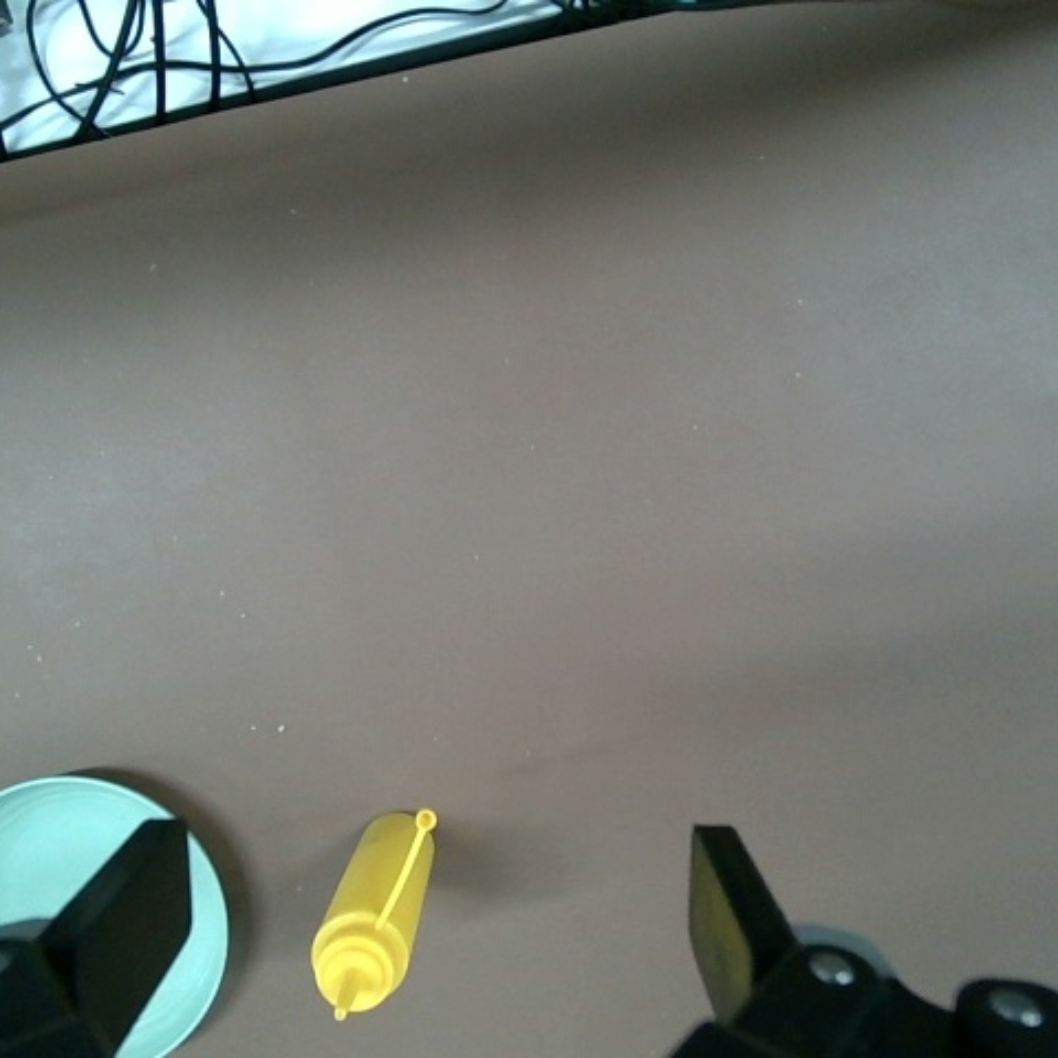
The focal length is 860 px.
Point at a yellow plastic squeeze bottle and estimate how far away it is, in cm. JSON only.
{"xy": [360, 953], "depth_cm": 40.4}
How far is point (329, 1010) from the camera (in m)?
0.560
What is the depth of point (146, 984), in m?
0.131
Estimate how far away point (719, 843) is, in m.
0.137
